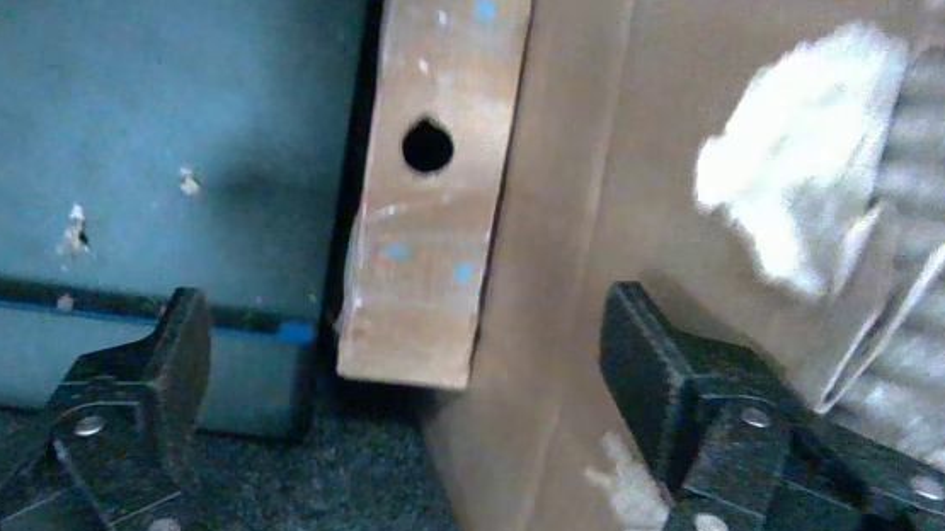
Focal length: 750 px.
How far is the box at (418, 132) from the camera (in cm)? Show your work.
Physical size: about 4.6 cm
Opposite edges: (369, 126), (508, 144)
Apparent size = sqrt((508 - 369)^2 + (144 - 126)^2) = 140 px
Depth = focal length * physical size / apparent size = 750 * 4.6 / 140 = 24.6 cm
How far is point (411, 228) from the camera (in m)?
0.253
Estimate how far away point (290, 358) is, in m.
0.280
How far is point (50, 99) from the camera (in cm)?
26.4
